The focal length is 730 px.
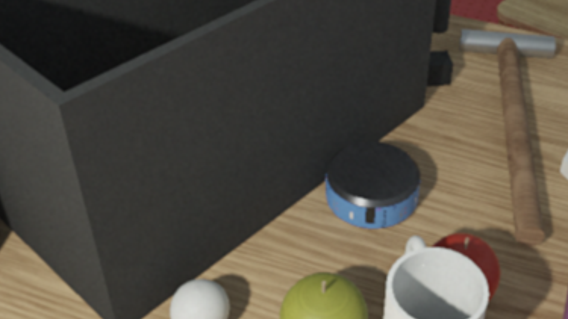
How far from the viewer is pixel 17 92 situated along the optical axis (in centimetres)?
48.1

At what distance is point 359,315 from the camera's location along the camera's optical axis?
53.3 cm

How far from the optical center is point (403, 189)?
0.638m

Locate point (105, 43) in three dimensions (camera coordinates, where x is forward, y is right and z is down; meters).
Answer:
(0.761, -0.179, -0.119)

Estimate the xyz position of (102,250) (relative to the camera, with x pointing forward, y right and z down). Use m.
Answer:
(0.526, -0.121, 0.060)

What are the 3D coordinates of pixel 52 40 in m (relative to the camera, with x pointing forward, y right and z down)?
(0.717, -0.216, -0.114)

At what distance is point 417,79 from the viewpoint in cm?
73.6

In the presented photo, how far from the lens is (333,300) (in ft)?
1.733

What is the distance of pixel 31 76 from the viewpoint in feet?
1.513

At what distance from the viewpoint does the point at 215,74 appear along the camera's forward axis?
51.9cm

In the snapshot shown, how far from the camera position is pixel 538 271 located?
0.610m

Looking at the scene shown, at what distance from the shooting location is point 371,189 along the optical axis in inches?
25.18
